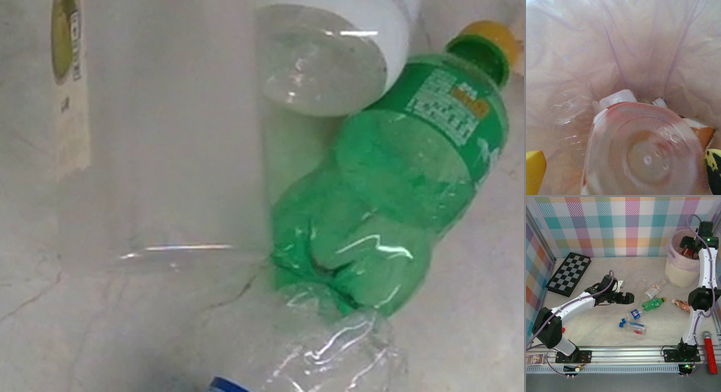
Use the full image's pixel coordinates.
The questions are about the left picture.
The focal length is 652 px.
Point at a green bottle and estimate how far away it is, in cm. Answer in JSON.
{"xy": [390, 198], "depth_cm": 23.0}
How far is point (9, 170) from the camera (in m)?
0.207
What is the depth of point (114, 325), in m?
0.224
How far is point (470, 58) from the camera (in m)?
0.289
